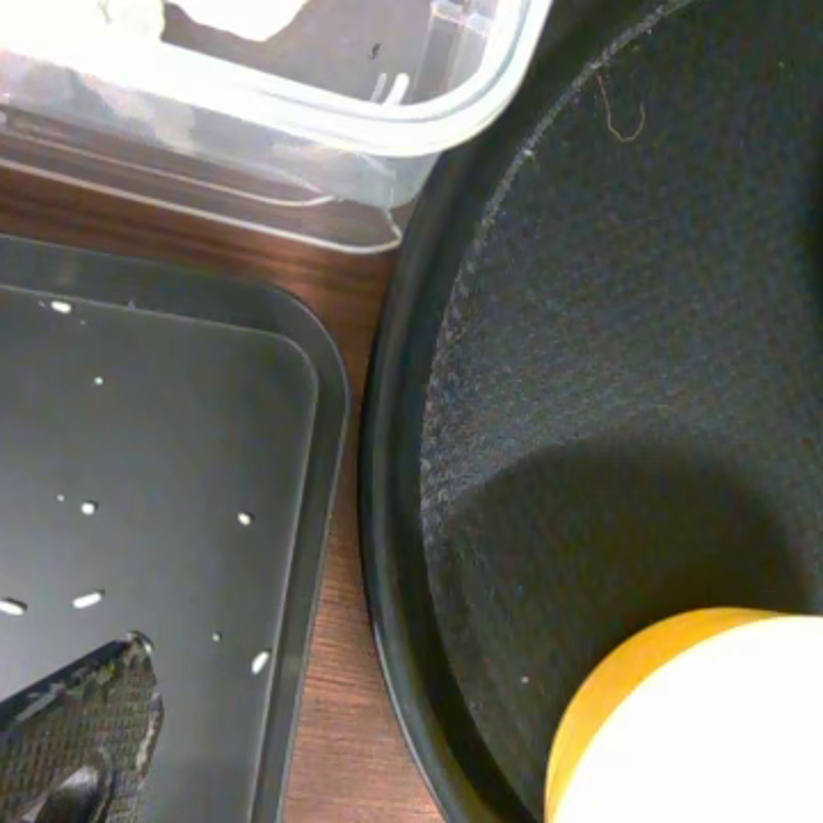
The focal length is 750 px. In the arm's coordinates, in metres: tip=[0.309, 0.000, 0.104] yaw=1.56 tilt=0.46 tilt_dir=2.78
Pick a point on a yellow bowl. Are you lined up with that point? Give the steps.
Yellow bowl: pixel (750, 721)
Where the gripper would land: (451, 523)
Gap right in the picture ~ 0.066 m
Gap up in the picture ~ -0.038 m
Picture right, in the arm's axes = (cos(yaw), sin(yaw)) = (cos(1.56), sin(1.56)) = (0.011, 1.000)
Picture up, in the arm's axes = (-sin(yaw), cos(yaw)) = (-1.000, 0.011)
Move = gap right * picture right + gap up * picture up = 0.066 * (0.011, 1.000) + (-0.038) * (-1.000, 0.011) = (0.039, 0.066) m
Goal = tip + move = (0.309, 0.000) + (0.039, 0.066) = (0.348, 0.066) m
Length of the move = sqrt(0.039**2 + 0.066**2) = 0.077 m
Lined up (within 0.02 m)? 0.077 >= 0.02, so no
